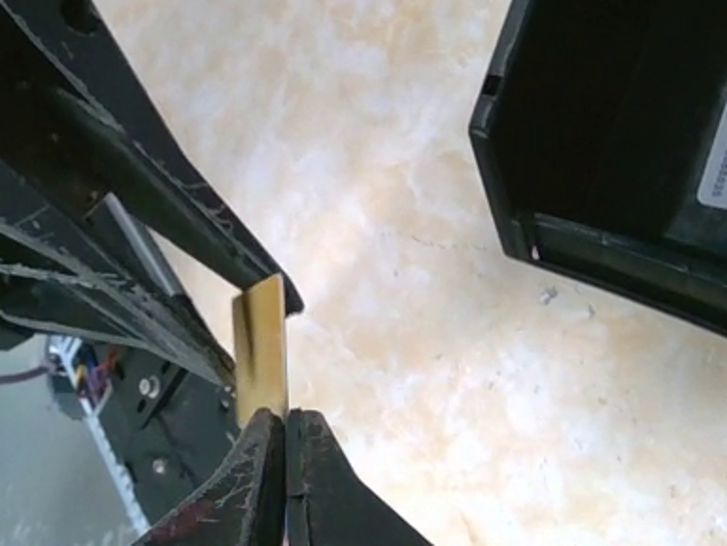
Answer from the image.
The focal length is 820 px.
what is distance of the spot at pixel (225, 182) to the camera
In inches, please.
19.7 inches
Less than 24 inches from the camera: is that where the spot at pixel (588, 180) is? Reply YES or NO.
YES
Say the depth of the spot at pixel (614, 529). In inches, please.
12.5 inches
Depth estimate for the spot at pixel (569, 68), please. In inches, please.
11.8 inches
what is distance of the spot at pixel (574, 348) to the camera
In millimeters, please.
337 millimeters
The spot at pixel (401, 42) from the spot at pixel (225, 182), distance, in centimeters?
14.5 centimeters
